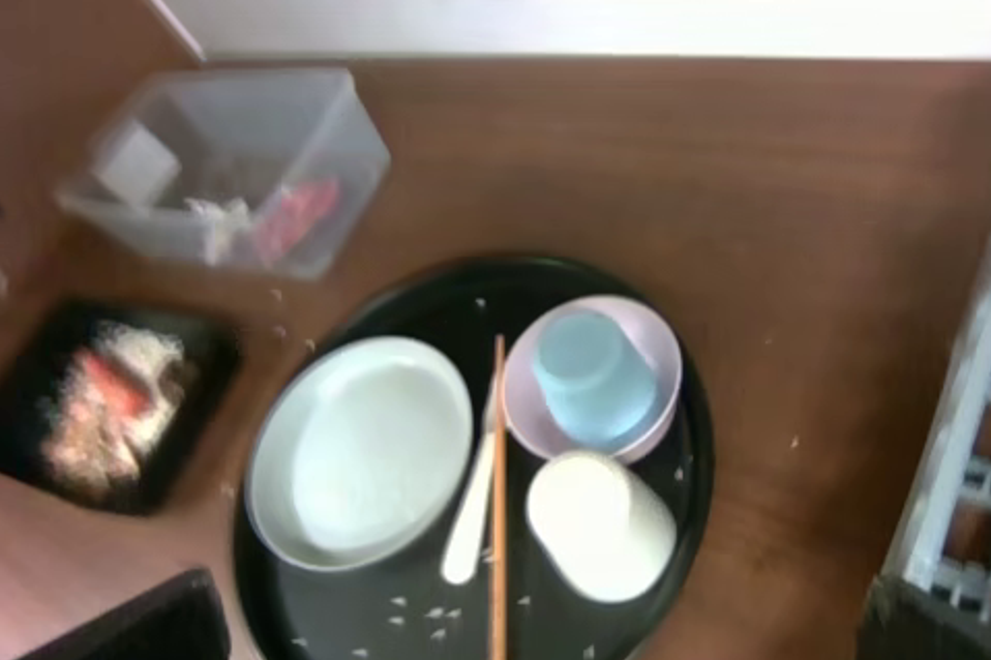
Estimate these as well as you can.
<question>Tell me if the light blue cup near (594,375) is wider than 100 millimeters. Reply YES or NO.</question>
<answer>NO</answer>
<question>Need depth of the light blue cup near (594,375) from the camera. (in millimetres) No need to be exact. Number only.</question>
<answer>388</answer>
